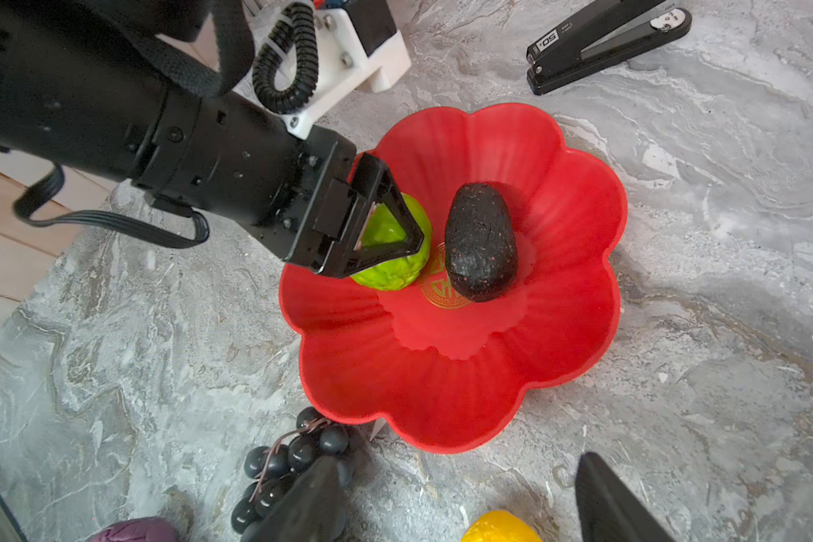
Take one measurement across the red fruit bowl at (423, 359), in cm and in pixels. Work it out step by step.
Actual size ≈ 22.3 cm
Opposite edges: (360, 422), (566, 147)
Size in the image = √((566 - 360)² + (422 - 147)²) = 344 px
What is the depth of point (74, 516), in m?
0.307
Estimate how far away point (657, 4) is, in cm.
30.6
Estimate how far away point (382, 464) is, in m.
0.251
